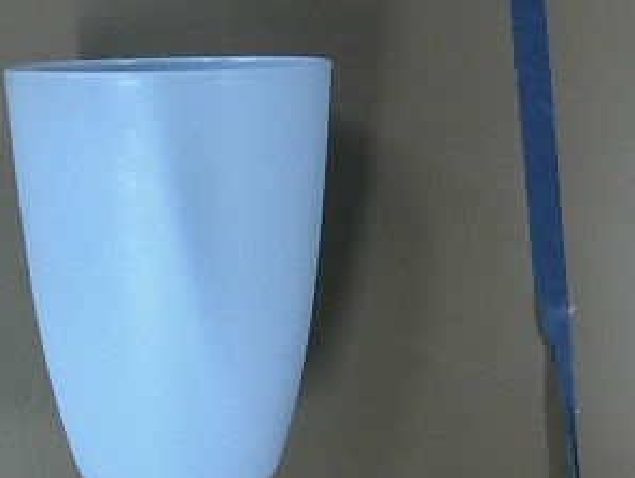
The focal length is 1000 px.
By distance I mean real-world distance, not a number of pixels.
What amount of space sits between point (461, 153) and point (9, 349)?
0.463 ft

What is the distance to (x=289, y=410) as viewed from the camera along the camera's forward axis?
24.9 cm

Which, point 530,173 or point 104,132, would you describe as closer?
point 104,132

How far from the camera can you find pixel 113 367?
0.739 ft

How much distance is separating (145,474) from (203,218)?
2.50 inches

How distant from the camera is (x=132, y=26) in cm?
27.4

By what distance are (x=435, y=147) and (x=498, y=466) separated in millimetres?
98

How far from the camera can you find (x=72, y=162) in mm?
213

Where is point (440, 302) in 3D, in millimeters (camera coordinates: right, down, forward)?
(35, 19, 299)

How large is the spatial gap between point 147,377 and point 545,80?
14.7 centimetres

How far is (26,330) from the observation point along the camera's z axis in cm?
27.8

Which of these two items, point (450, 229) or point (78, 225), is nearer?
point (78, 225)

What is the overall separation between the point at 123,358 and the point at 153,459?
26 millimetres

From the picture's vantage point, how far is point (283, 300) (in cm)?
23.2

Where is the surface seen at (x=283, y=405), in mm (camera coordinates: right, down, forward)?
(-8, 41, 243)

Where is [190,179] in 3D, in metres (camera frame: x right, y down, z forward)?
(-0.027, -0.013, 0.214)

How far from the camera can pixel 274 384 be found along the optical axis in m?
0.237

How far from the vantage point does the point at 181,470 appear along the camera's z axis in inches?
9.10

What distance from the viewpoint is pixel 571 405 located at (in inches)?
12.22

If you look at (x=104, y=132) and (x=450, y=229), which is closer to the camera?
(x=104, y=132)

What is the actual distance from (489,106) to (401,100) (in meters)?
0.025
